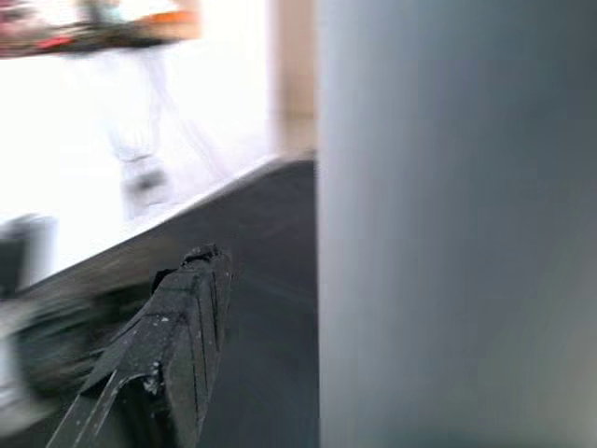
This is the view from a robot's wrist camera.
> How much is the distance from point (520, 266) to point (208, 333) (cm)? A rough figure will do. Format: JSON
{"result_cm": 6}
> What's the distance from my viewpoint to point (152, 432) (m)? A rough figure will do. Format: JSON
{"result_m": 0.06}
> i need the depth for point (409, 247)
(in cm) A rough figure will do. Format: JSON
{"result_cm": 4}
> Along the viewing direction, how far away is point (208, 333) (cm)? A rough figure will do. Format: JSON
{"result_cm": 8}
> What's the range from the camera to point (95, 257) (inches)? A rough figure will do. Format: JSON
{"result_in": 18}
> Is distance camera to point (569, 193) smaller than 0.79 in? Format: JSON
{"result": false}
